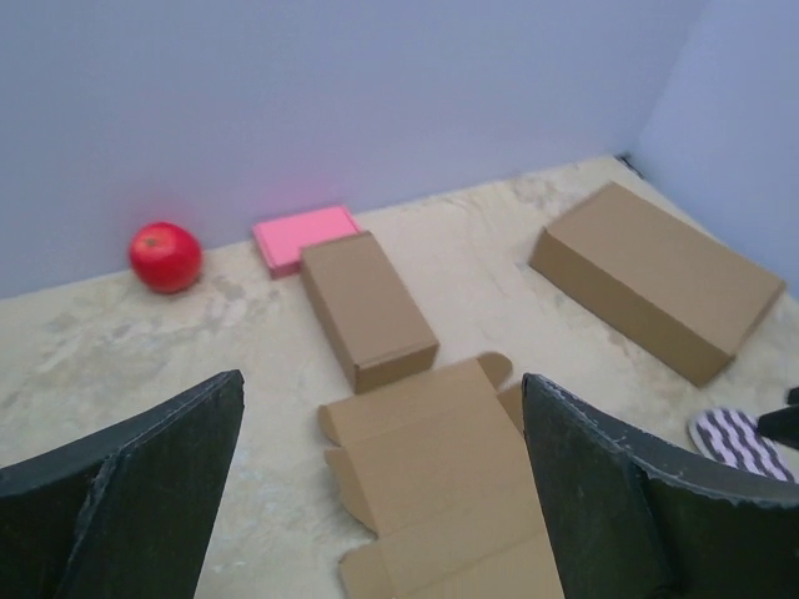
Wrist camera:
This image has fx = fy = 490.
How big is the sideways gap from the hand to the paper box located at (431, 464), and which way in mm? Roughly is fine.
32mm right or so.
By how much should the gripper move forward to bring its tips level with the paper box located at (431, 464) in mm? Roughly is fine.
115mm more.
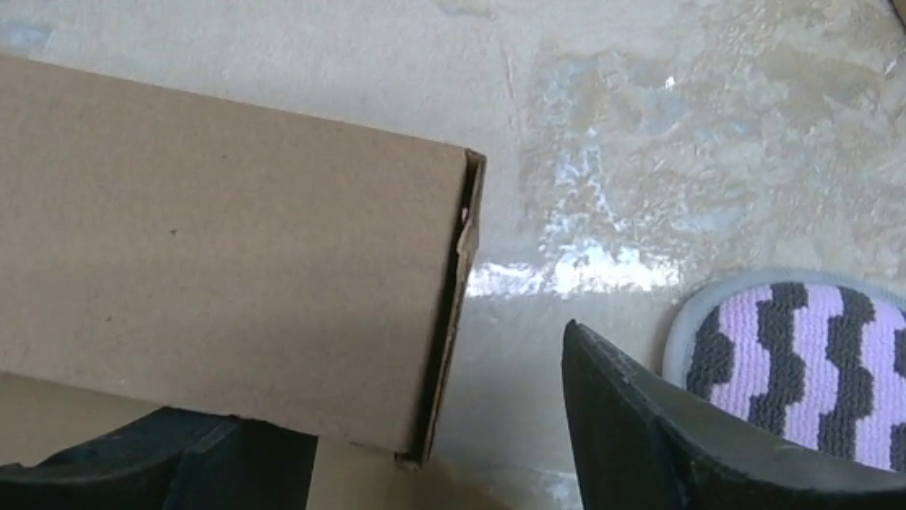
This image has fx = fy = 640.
How big is the sideways gap from the hand to the striped cloth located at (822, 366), and which way in mm? Roughly is fine.
103mm right or so.
By how much should the gripper move forward to bring its tips level with the striped cloth in mm? Roughly is fine.
6mm more.
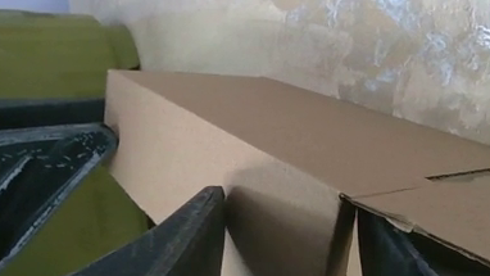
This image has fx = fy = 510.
How big is the sideways gap from the hand to the box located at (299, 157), and which way in mm? Roughly is fine.
3mm right or so.
